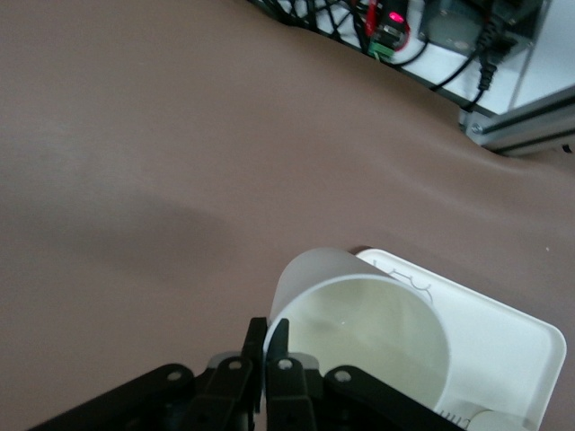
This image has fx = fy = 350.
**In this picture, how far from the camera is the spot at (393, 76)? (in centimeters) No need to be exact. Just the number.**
41

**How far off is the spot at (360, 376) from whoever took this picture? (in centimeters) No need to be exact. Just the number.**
11

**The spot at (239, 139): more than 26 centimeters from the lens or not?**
yes

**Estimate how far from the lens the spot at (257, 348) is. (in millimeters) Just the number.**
134

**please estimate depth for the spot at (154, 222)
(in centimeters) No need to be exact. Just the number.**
37

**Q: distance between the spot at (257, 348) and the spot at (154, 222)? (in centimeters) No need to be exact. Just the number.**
27

